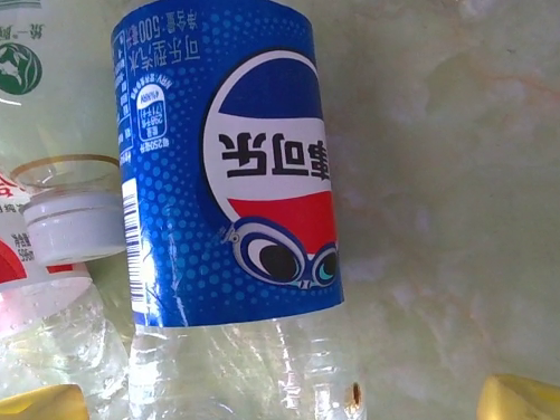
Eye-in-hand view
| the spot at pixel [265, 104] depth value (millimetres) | 104 |
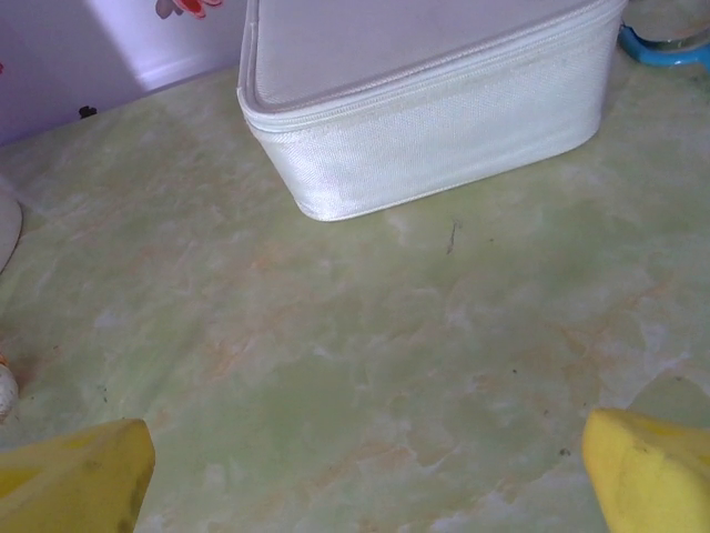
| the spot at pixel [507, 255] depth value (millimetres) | 253 |
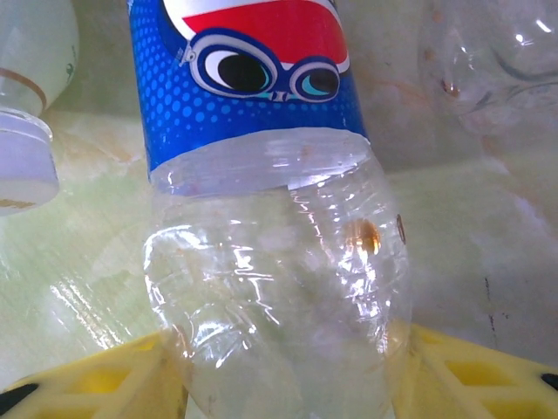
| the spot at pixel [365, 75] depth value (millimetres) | 129 |
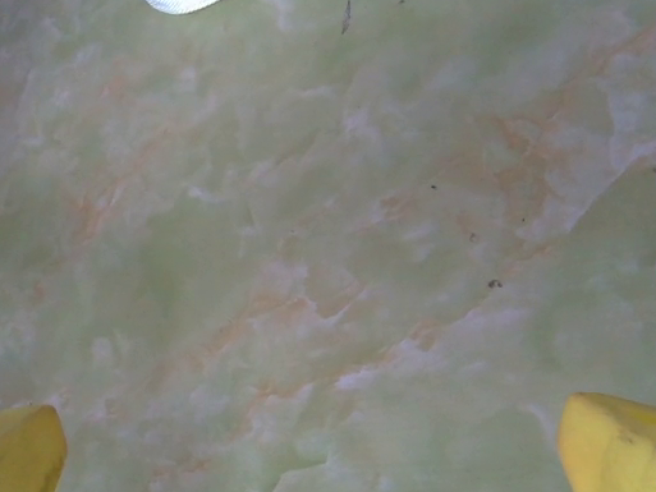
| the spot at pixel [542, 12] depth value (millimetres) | 184 |
